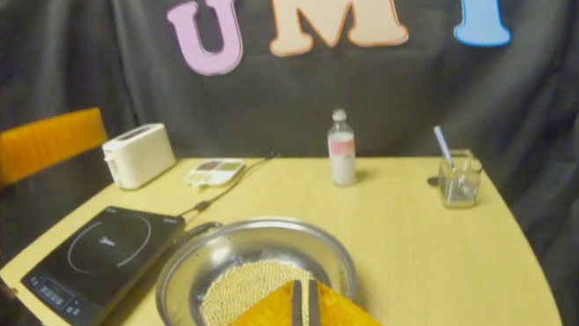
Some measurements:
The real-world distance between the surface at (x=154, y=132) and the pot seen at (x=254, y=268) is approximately 61.4 cm.
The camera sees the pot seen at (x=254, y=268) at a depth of 46.7 cm.
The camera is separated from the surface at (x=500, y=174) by 74.2 cm.
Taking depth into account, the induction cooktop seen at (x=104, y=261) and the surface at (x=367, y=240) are 50.2 cm apart.
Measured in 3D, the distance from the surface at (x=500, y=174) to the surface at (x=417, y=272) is 60.3 cm.
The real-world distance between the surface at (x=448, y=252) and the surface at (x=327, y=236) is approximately 23.1 cm.
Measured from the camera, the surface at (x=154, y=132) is 83.6 cm away.
